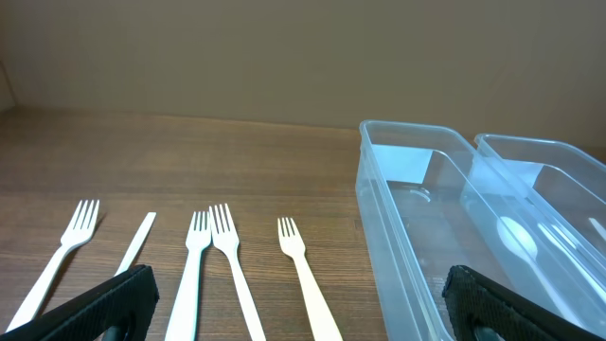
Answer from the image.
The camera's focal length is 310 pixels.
Question: In the wrist camera image, which vertical direction is the forks at (x=194, y=261) from the empty container at (x=398, y=180)? Reply with down or up.
Answer: Down.

Question: Which horizontal direction, as seen in the wrist camera image, should the empty container at (x=398, y=180) be moved so it's aligned with the gripper?
Answer: Left.

Question: Say left or right: where is the gripper relative to the forks at (x=194, y=261) in the picture?
Answer: Right.

Question: To reach the forks at (x=194, y=261), which is stationary, would the empty container at (x=398, y=180) move closer to the camera or farther from the camera?
Answer: Closer.

